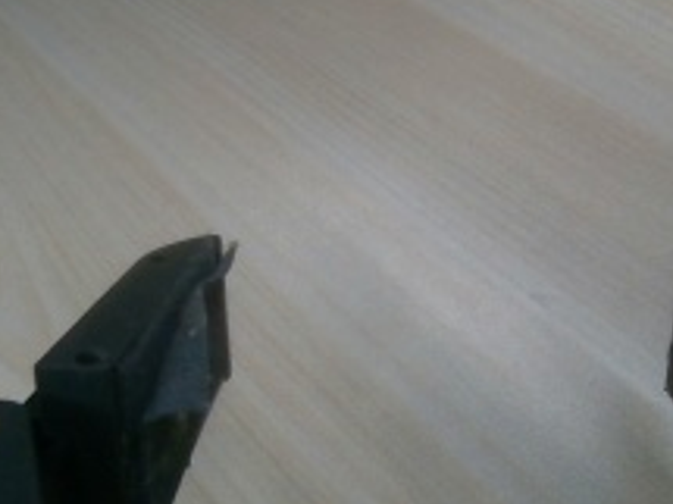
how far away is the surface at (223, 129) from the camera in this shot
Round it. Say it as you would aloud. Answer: eighteen centimetres
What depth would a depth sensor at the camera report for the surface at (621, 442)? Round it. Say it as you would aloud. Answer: twelve centimetres
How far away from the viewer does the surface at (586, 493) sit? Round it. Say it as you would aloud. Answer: twelve centimetres
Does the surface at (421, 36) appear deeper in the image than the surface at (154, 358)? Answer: yes
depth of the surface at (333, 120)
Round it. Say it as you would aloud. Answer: seventeen centimetres
